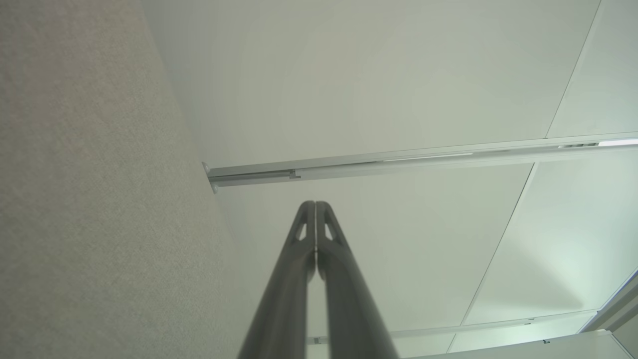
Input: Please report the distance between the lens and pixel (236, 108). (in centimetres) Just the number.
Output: 60.5
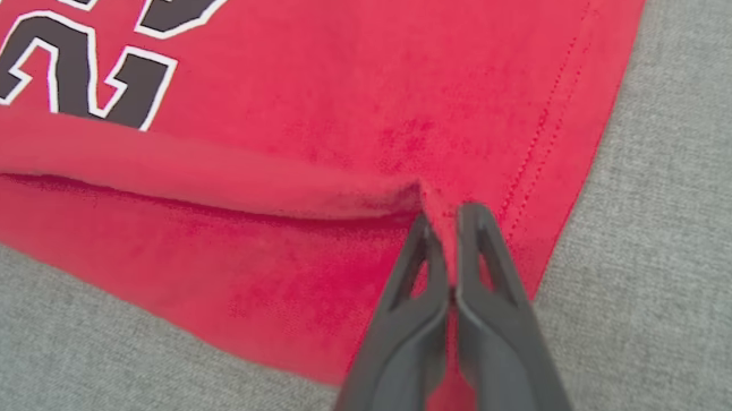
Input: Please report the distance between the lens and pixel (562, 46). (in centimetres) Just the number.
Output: 15.7
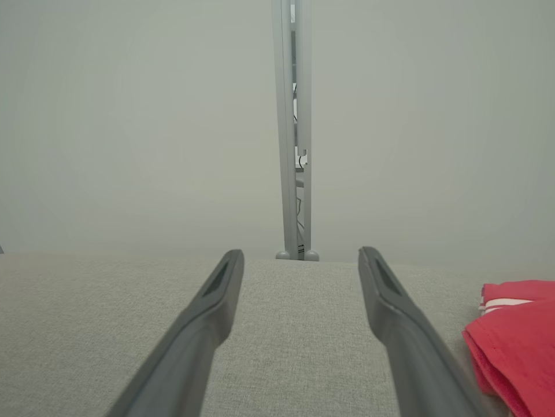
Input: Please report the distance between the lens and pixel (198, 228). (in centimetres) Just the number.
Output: 76.1
